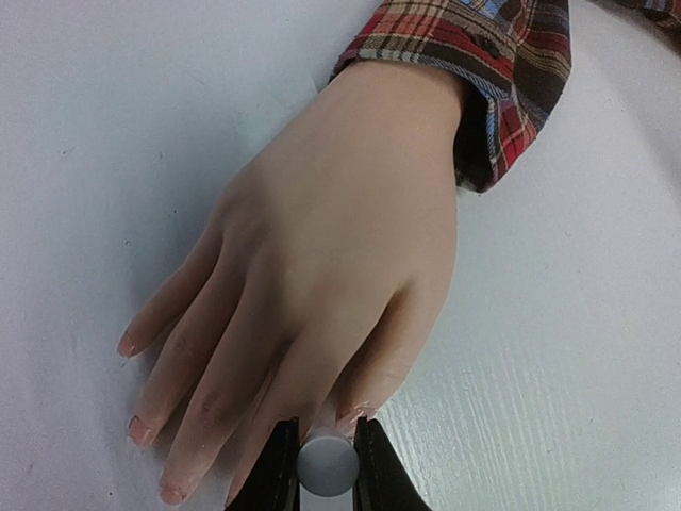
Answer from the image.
From the camera's viewpoint, the closer of the spot at (x=159, y=125) and the spot at (x=398, y=145) is the spot at (x=398, y=145).
Of the two, the spot at (x=265, y=393) and the spot at (x=464, y=359), the farther is the spot at (x=464, y=359).
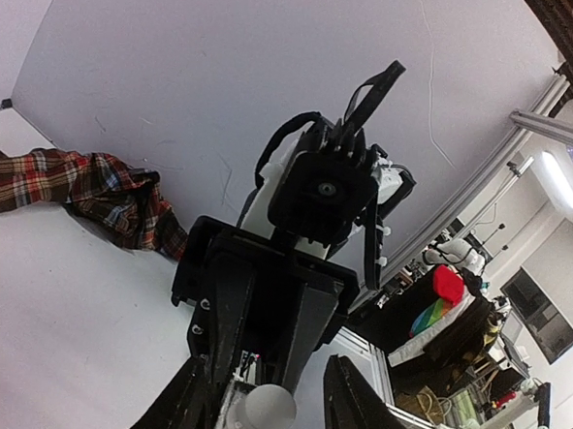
From the camera's viewpoint, the closer of the spot at (x=352, y=211) and the spot at (x=428, y=133) is the spot at (x=352, y=211).
Of the two, the spot at (x=119, y=362) and the spot at (x=254, y=120), the farther is the spot at (x=254, y=120).
